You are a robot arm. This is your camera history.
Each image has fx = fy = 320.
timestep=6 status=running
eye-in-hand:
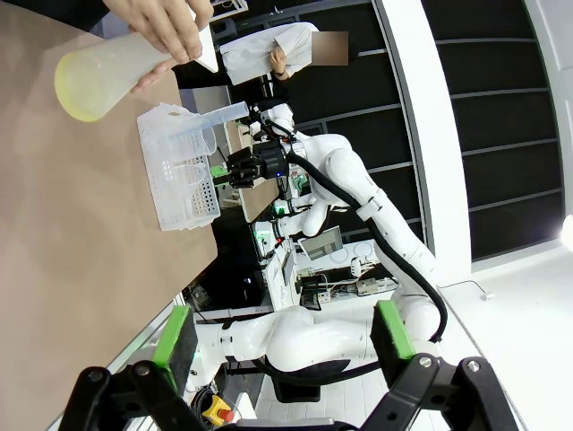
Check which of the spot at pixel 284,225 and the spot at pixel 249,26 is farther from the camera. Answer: spot at pixel 249,26
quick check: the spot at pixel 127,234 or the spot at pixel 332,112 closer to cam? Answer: spot at pixel 127,234
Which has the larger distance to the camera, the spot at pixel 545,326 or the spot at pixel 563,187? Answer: spot at pixel 563,187
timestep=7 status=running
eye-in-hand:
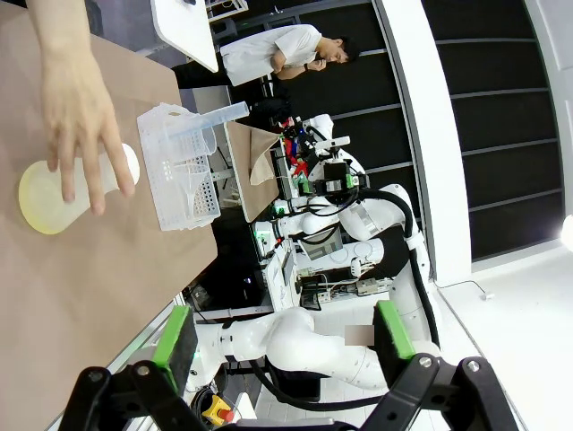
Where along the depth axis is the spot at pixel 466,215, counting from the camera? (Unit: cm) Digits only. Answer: 438
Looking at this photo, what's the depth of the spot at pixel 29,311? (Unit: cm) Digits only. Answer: 31
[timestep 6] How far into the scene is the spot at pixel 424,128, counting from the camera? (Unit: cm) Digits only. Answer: 427
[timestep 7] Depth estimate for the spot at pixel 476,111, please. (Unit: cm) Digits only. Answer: 409
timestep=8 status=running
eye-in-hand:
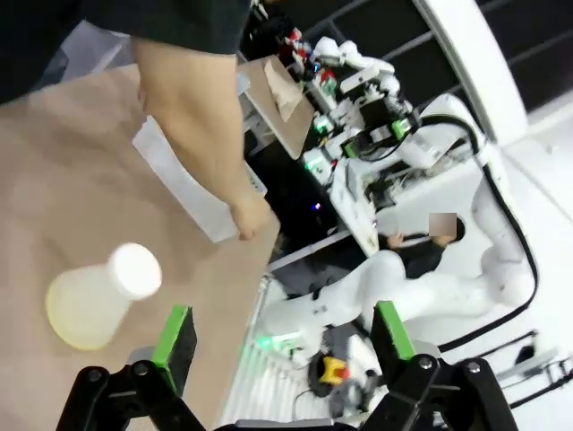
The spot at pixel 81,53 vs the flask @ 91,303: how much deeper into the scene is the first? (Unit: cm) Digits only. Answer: 141
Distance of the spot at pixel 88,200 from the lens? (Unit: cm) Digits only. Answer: 44
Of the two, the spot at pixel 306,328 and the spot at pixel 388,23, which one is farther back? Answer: spot at pixel 388,23
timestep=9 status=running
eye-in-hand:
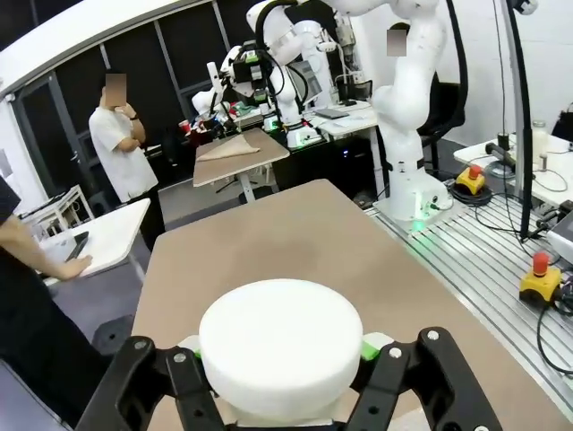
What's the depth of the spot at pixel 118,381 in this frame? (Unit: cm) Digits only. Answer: 9
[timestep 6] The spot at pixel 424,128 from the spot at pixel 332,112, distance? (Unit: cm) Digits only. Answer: 141
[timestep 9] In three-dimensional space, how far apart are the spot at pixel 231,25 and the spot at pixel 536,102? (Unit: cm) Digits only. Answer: 411
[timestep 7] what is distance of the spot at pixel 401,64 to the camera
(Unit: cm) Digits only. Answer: 413
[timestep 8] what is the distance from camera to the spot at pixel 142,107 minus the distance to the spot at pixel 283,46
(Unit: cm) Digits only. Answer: -288
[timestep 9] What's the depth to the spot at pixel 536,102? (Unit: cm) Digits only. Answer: 196
